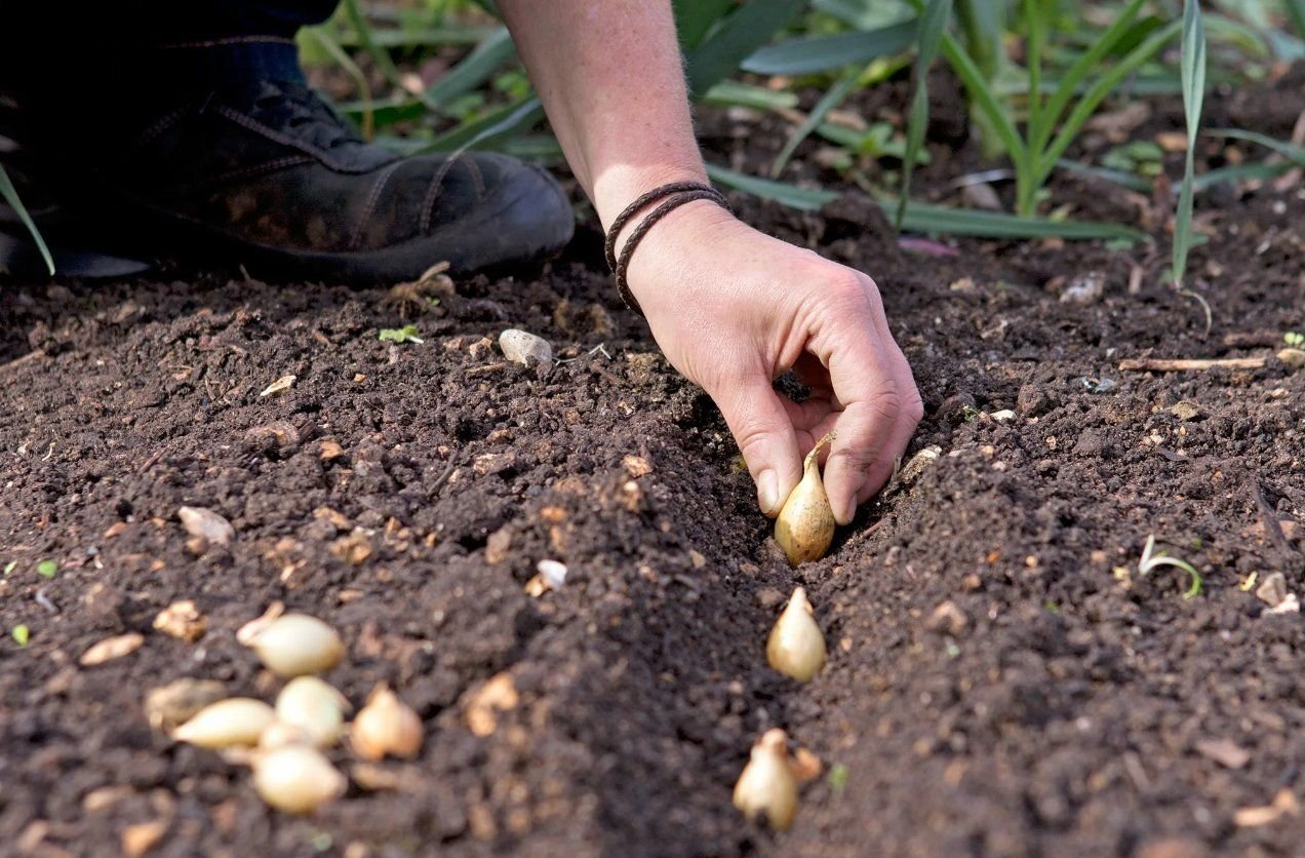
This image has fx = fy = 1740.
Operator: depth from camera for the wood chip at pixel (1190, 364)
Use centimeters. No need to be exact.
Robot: Somewhere near 61cm.
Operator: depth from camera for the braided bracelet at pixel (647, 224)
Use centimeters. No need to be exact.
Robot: Somewhere near 54cm.
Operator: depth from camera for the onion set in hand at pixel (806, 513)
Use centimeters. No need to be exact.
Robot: Somewhere near 50cm.
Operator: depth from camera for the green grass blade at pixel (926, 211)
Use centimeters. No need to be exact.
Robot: Somewhere near 73cm.
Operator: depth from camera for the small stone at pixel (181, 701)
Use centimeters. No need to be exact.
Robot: Somewhere near 42cm.
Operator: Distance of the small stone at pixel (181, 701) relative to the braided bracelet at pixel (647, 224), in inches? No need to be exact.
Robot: Roughly 8in in a straight line.
